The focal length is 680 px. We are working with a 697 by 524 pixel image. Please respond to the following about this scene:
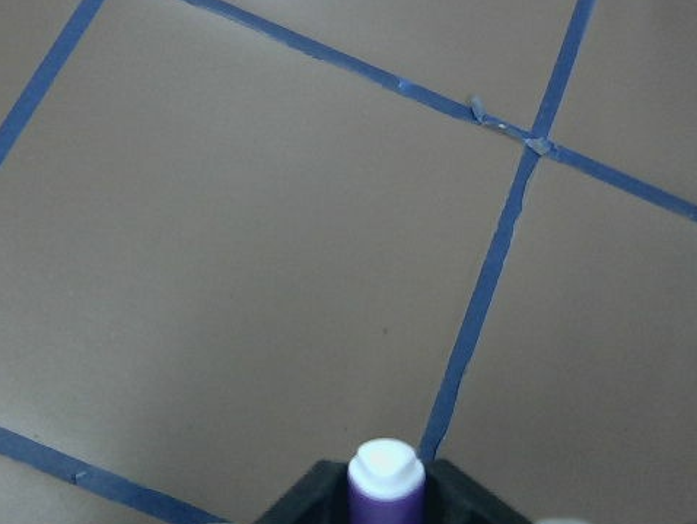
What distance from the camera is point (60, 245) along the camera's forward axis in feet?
1.03

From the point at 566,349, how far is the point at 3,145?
0.964 feet

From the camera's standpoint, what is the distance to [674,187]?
0.38 meters

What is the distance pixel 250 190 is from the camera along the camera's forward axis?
0.34 metres

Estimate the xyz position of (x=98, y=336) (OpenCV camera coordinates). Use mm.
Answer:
(-114, 34, 306)

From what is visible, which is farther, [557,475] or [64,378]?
[557,475]

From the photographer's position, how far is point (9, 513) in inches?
11.14

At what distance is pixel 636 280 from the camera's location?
0.36 metres

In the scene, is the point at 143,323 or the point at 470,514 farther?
the point at 143,323

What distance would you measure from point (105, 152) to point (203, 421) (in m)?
0.14

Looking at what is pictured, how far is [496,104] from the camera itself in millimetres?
371

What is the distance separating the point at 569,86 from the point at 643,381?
0.538 feet

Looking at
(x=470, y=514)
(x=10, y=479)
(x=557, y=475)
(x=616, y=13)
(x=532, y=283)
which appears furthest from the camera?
(x=616, y=13)

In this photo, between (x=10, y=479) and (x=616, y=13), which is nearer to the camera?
(x=10, y=479)

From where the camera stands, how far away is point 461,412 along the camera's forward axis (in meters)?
0.33

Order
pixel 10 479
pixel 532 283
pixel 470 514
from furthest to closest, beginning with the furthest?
pixel 532 283
pixel 10 479
pixel 470 514

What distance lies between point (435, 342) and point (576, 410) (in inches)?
3.01

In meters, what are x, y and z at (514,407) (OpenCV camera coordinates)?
(0.079, 0.070, 0.330)

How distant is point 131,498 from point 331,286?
0.425ft

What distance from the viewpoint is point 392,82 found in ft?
1.19

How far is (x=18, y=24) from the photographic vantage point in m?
0.34

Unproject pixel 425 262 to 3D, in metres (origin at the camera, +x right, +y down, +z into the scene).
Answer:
(0.038, 0.000, 0.341)

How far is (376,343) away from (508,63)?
0.578 feet
